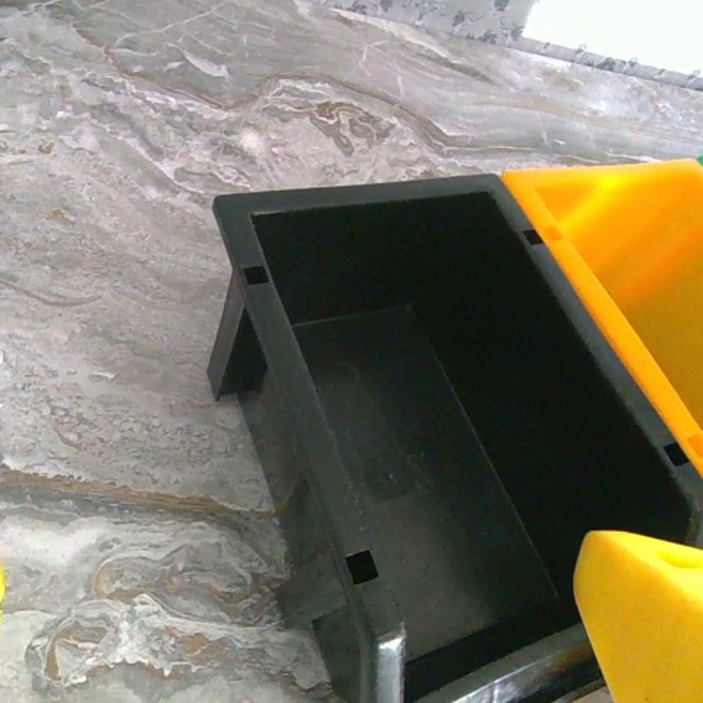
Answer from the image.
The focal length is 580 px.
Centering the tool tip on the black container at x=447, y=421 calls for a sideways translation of 7.3 cm to the right.
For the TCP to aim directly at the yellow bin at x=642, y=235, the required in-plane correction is 17.2 cm to the right and 0.5 cm up.
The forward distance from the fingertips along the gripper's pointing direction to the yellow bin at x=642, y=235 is 20.5 cm.
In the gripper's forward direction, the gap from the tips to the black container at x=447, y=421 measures 15.1 cm.
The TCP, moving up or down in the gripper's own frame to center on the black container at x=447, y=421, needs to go 6.7 cm down.
